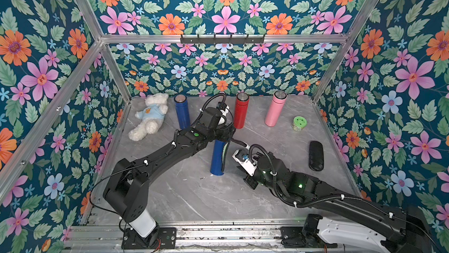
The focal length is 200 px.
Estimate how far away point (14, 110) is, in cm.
56.7
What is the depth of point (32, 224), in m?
0.62
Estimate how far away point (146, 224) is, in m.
0.60
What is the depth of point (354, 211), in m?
0.47
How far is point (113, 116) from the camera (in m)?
1.13
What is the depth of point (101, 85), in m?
1.00
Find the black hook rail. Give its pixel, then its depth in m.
(198, 40), 0.936 m
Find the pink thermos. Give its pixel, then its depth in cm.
(279, 97), 93.3 cm
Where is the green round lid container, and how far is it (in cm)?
(299, 122), 104.5 cm
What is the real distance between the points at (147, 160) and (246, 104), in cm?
59.1
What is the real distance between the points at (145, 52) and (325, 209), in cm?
100.1
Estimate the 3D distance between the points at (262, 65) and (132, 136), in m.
0.79
